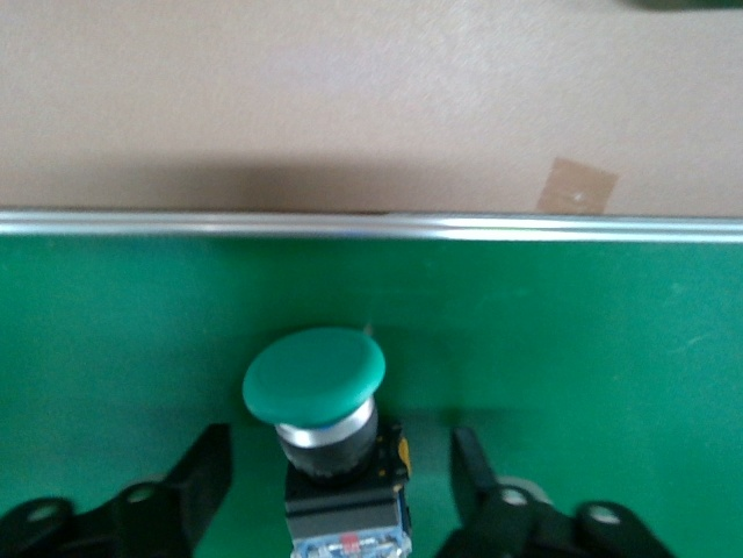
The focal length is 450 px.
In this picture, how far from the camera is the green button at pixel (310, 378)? 0.130 m
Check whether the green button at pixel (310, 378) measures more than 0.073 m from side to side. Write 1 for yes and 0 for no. 0
